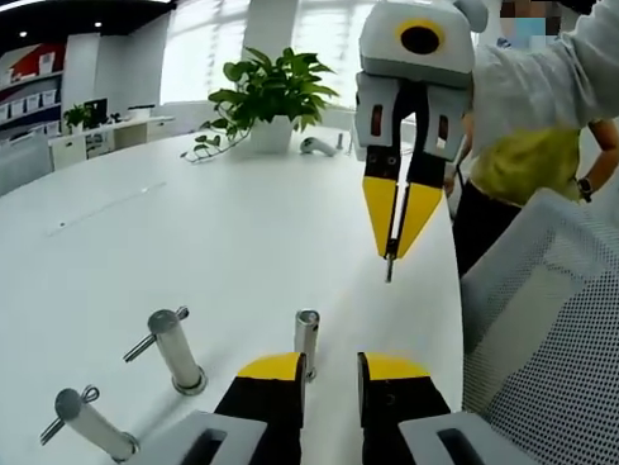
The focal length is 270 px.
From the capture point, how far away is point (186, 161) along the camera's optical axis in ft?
2.250

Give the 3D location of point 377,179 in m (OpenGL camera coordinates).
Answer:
(0.041, 0.032, -0.155)

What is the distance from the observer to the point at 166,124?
2736mm

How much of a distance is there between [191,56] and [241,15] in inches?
36.60

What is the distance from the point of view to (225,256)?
0.299m

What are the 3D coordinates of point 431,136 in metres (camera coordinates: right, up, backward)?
(0.077, 0.062, -0.151)

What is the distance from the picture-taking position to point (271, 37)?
2234 millimetres

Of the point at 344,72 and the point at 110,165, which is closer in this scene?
the point at 110,165

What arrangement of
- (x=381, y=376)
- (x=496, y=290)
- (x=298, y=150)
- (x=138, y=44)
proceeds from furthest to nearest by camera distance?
(x=138, y=44), (x=298, y=150), (x=496, y=290), (x=381, y=376)

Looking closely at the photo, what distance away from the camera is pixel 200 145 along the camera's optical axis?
2.162ft

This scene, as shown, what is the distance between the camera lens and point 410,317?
23.2 centimetres

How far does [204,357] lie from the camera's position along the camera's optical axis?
0.174 m

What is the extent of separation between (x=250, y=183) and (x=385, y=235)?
440mm

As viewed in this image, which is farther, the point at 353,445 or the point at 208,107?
the point at 208,107

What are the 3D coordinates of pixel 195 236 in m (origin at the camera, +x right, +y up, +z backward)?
(-0.152, -0.005, -0.333)

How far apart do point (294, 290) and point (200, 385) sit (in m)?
0.132

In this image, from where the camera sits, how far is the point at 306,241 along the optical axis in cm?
34.9

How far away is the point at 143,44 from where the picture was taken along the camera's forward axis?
3.011m

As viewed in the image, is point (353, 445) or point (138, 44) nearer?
point (353, 445)

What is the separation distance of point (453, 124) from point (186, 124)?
12.211 feet

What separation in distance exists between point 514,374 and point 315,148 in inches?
33.43

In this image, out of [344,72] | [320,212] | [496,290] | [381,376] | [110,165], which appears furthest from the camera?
[344,72]

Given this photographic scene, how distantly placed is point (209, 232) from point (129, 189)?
0.294 metres
